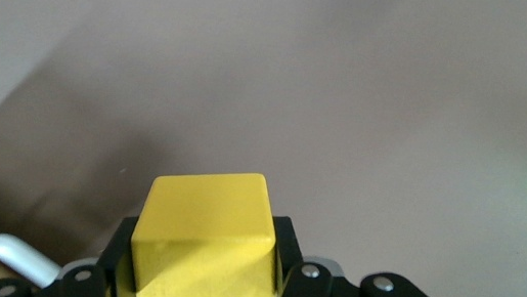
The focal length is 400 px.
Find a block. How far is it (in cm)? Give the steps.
Pixel: (202, 249)
Edges: (132, 256), (274, 254)
Span in the image = sqrt((274 - 132)**2 + (256 - 254)**2) = 142 px
Actual span ~ 4.8 cm
Depth = focal length * actual span / span in the image = 400 * 4.8 / 142 = 13.5 cm
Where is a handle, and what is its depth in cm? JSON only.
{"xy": [6, 253], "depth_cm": 26.8}
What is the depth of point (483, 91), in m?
0.428
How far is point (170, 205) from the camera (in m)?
0.154
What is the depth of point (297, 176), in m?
0.435
